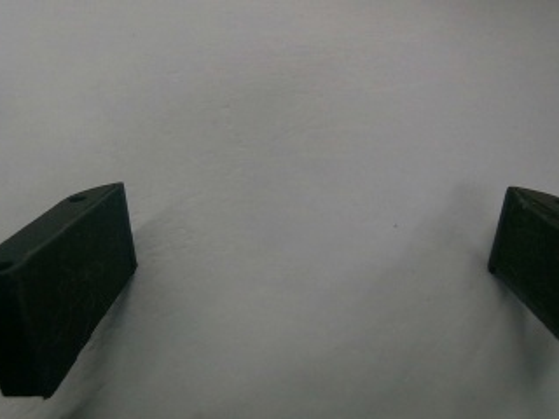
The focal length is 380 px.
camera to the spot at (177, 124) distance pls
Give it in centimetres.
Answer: 11.6 centimetres.
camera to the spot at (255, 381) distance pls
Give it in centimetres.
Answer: 8.6 centimetres.
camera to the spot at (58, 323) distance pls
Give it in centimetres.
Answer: 6.4 centimetres.
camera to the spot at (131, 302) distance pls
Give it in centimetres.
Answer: 9.3 centimetres.
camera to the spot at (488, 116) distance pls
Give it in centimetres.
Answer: 11.9 centimetres.
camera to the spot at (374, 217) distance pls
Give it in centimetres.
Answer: 10.4 centimetres.
